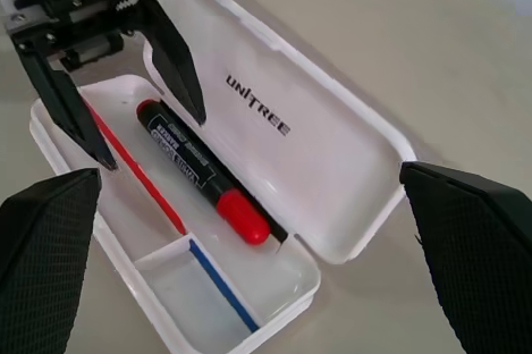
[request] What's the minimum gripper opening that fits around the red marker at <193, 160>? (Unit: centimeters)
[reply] 1.7 centimeters.
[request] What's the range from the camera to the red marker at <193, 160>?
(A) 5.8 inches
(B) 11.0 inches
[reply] (B) 11.0 inches
